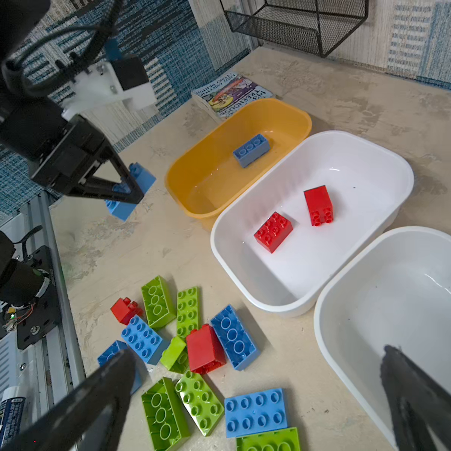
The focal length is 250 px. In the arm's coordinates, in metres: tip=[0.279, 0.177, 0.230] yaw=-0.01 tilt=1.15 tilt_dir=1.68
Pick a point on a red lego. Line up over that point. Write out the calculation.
Red lego: pixel (275, 229)
Where the gripper would land: (312, 407)
Gap right in the image: about -0.022 m
Gap up in the image: about 0.196 m
Image right, in the arm's axes = (cos(yaw), sin(yaw)) = (cos(-0.01), sin(-0.01)) = (1.000, -0.010)
Image up, in the arm's axes = (-sin(yaw), cos(yaw)) = (0.010, 1.000)
Move = gap right * image right + gap up * image up = -0.022 * (1.000, -0.010) + 0.196 * (0.010, 1.000) = (-0.020, 0.196) m
Goal = tip + move = (0.279, 0.177) + (-0.020, 0.196) = (0.259, 0.373) m
Distance to move = sqrt((-0.020)^2 + 0.196^2) = 0.197 m
Lined up to begin with (within 0.02 m)? 0.197 >= 0.02, so no
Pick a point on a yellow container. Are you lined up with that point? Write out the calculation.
Yellow container: pixel (205, 180)
Where the gripper would land: (312, 407)
Gap right in the image: about -0.154 m
Gap up in the image: about 0.342 m
Image right, in the arm's axes = (cos(yaw), sin(yaw)) = (cos(-0.01), sin(-0.01)) = (1.000, -0.010)
Image up, in the arm's axes = (-sin(yaw), cos(yaw)) = (0.010, 1.000)
Move = gap right * image right + gap up * image up = -0.154 * (1.000, -0.010) + 0.342 * (0.010, 1.000) = (-0.151, 0.344) m
Goal = tip + move = (0.279, 0.177) + (-0.151, 0.344) = (0.128, 0.521) m
Distance to move = sqrt((-0.151)^2 + 0.344^2) = 0.376 m
Lined up (within 0.02 m)? 0.376 >= 0.02, so no
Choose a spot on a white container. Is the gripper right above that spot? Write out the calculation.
White container: pixel (368, 177)
Where the gripper would land: (312, 407)
Gap right in the image: about 0.119 m
Gap up in the image: about 0.252 m
Image right, in the arm's axes = (cos(yaw), sin(yaw)) = (cos(-0.01), sin(-0.01)) = (1.000, -0.010)
Image up, in the arm's axes = (-sin(yaw), cos(yaw)) = (0.010, 1.000)
Move = gap right * image right + gap up * image up = 0.119 * (1.000, -0.010) + 0.252 * (0.010, 1.000) = (0.122, 0.251) m
Goal = tip + move = (0.279, 0.177) + (0.122, 0.251) = (0.401, 0.428) m
Distance to move = sqrt(0.122^2 + 0.251^2) = 0.279 m
Lined up (within 0.02 m)? 0.279 >= 0.02, so no
